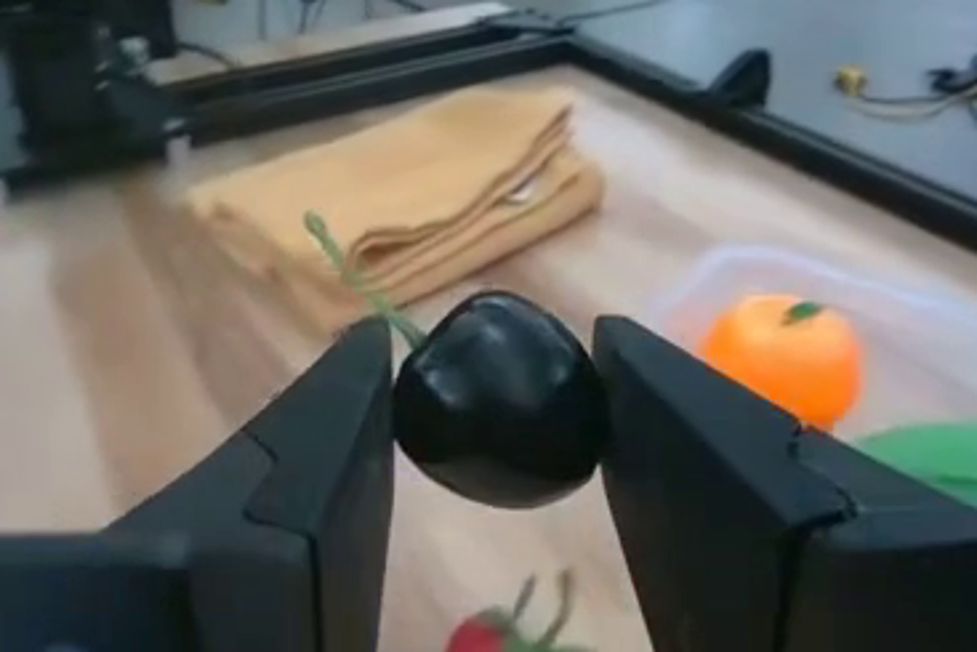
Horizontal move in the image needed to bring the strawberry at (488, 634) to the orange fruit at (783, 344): right.
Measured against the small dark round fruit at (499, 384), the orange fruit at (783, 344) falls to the right in the image.
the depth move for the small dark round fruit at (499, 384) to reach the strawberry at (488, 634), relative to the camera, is farther
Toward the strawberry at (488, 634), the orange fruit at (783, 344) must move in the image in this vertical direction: down.
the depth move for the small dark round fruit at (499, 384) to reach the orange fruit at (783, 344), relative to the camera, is farther
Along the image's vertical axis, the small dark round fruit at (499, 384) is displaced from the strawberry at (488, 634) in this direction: up.
